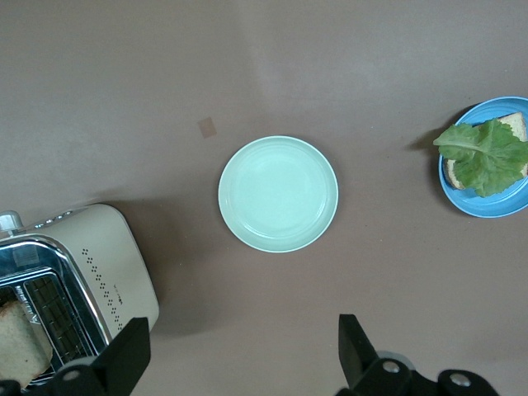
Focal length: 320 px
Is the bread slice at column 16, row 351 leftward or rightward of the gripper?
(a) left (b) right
a
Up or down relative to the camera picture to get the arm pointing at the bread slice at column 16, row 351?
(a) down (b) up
a
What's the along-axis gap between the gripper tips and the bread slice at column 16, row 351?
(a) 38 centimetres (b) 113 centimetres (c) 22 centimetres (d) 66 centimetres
c
